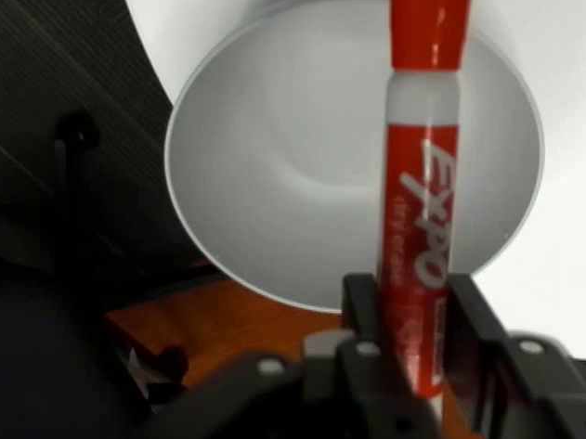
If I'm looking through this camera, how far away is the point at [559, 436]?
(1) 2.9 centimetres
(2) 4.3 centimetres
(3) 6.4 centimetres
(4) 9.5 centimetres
4

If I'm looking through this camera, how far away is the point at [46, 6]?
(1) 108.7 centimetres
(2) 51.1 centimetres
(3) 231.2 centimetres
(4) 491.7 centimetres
1

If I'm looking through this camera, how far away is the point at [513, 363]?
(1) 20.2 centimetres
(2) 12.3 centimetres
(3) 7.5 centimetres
2

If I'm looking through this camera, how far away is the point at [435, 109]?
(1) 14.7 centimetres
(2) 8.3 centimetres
1

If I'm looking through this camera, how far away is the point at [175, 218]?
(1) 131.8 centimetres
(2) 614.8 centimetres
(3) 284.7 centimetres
1

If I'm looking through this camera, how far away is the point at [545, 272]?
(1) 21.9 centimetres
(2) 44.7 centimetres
2

